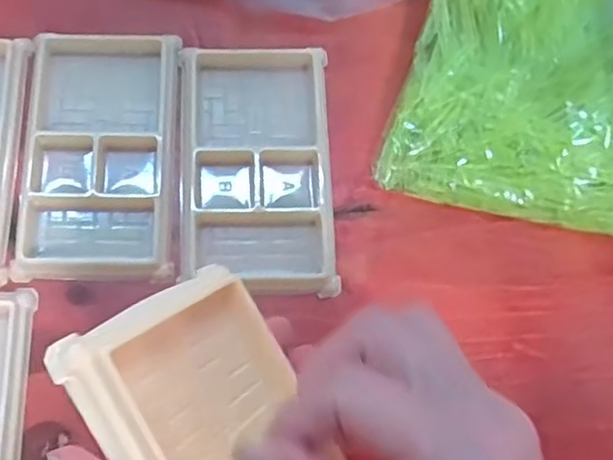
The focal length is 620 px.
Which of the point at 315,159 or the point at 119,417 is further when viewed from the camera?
the point at 315,159

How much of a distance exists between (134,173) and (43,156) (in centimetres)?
4.9

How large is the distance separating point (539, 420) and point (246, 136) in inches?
8.01

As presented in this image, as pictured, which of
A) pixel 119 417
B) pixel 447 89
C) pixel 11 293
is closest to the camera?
pixel 119 417

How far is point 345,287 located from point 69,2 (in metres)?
0.227

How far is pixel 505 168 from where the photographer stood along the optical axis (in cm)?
32.1

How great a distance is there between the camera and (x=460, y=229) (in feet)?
1.099

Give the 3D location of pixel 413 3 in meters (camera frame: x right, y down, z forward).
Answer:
(0.060, -0.129, 0.361)

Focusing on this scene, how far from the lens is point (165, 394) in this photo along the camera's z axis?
199 millimetres

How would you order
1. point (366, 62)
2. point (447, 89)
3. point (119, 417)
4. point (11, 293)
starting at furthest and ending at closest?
point (366, 62), point (447, 89), point (11, 293), point (119, 417)

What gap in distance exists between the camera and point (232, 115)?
0.338 metres

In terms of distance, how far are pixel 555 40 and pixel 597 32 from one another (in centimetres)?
3.4

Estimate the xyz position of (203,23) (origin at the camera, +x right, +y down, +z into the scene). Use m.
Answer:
(-0.060, -0.119, 0.354)

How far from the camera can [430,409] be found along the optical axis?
160mm

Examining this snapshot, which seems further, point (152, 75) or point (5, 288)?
point (152, 75)

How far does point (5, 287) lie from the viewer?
29.9 cm

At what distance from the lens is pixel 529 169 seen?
320 mm

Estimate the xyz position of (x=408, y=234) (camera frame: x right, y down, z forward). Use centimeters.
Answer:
(5.2, 0.2, 33.0)

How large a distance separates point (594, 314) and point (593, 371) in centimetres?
2.8

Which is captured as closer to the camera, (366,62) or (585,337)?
(585,337)

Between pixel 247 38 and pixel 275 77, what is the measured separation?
3.1 centimetres

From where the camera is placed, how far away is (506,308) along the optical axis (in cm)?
32.5

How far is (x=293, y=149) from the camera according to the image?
1.082 ft
